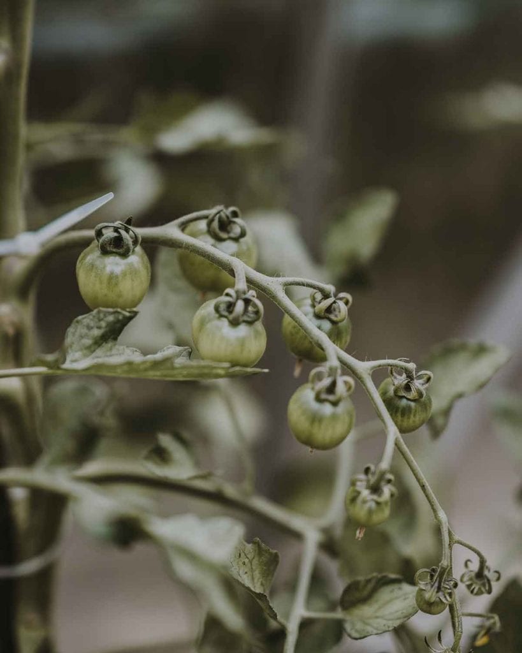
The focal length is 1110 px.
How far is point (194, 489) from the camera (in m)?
0.451
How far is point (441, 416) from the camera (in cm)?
40.6
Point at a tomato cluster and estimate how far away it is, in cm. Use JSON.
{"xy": [246, 340], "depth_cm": 32.4}
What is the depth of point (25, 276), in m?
0.407
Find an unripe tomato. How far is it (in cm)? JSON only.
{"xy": [113, 270], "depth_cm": 33.7}
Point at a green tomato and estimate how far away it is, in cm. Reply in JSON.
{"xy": [208, 269], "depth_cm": 37.2}
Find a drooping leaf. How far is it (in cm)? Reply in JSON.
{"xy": [123, 359], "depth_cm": 32.2}
